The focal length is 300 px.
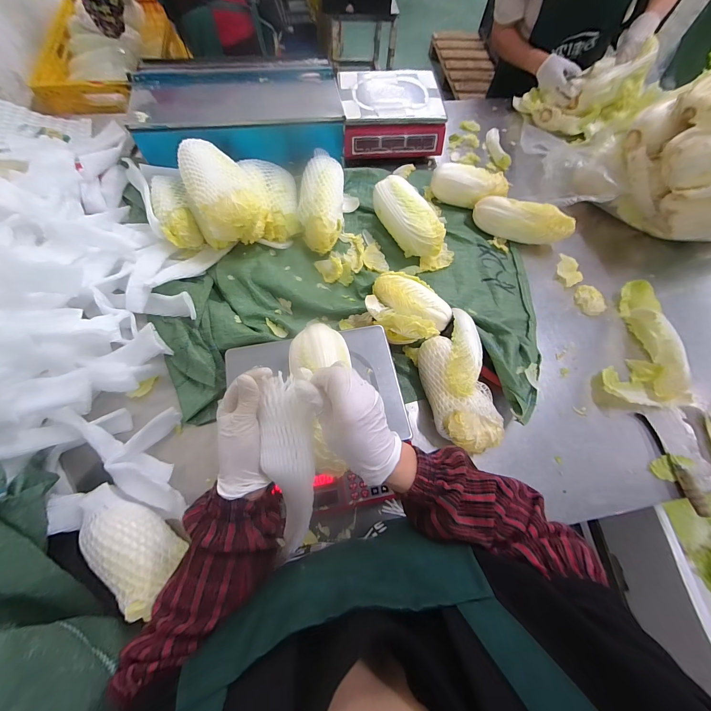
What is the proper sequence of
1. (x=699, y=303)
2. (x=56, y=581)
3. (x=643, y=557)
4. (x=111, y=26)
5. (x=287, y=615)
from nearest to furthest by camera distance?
(x=287, y=615) → (x=56, y=581) → (x=643, y=557) → (x=699, y=303) → (x=111, y=26)

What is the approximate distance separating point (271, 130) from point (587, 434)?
3.327 ft

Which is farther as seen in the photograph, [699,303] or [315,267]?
[699,303]

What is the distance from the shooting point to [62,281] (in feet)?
1.643

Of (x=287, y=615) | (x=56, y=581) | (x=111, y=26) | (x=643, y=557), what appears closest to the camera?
(x=287, y=615)

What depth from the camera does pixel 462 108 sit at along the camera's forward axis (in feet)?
3.270

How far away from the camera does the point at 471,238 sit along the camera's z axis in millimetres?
792

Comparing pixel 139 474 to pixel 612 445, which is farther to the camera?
pixel 612 445

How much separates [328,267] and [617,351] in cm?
73.6

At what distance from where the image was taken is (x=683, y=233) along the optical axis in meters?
0.732

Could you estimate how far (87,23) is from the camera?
3.411ft

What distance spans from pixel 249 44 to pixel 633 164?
116.9 centimetres

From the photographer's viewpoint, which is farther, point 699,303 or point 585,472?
point 699,303

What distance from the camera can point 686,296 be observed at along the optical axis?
0.861 m

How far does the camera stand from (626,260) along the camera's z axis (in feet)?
2.988

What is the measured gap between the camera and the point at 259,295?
2.219 ft

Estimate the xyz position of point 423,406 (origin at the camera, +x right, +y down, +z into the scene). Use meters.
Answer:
(0.143, 0.108, 0.635)

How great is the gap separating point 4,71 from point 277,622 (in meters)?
1.584

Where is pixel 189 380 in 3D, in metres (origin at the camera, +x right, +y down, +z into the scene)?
(-0.330, 0.049, 0.594)

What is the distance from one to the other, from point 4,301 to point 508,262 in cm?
105.1

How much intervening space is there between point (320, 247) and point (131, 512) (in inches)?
24.65

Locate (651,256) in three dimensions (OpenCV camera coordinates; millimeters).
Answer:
(884, -297, 893)

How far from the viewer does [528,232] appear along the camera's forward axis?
0.762 meters
